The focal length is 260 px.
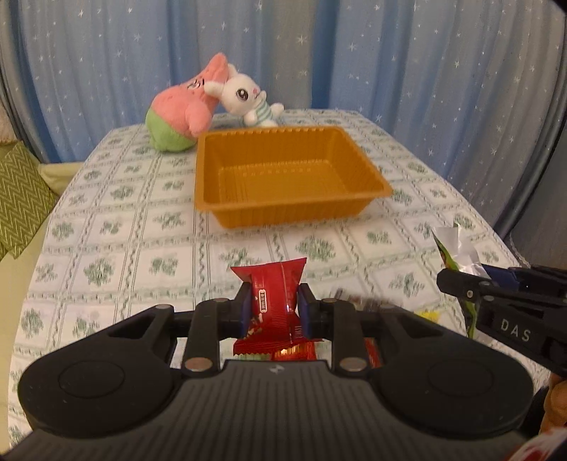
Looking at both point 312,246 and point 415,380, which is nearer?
point 415,380

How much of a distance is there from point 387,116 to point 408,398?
3.334 feet

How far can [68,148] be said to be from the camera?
3.081 feet

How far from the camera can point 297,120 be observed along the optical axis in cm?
69.3

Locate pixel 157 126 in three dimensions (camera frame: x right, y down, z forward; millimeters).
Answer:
(-243, -201, 478)

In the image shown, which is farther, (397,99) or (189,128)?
(397,99)

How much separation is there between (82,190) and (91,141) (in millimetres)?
725

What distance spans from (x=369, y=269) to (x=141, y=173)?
17.42 inches

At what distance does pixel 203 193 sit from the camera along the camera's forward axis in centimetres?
32.5

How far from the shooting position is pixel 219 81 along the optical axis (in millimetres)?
507

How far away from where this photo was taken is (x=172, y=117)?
46.6 cm

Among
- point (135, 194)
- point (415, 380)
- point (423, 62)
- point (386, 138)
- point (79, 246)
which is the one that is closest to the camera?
point (415, 380)

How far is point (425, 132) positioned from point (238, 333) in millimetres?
1035

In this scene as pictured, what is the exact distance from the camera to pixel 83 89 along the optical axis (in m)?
0.746

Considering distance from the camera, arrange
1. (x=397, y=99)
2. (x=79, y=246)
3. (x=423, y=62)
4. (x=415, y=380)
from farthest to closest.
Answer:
(x=397, y=99)
(x=423, y=62)
(x=79, y=246)
(x=415, y=380)

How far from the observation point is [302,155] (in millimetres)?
498

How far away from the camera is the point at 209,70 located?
503mm

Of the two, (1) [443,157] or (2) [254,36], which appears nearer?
(2) [254,36]

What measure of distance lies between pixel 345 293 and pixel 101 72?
3.476ft

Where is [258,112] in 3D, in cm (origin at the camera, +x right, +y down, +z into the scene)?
(-4.0, -25.0, 55.4)

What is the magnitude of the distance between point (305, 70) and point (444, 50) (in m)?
0.514

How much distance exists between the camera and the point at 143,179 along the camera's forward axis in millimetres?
455

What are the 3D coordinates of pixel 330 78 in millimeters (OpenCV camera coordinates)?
(182, -490, 782)
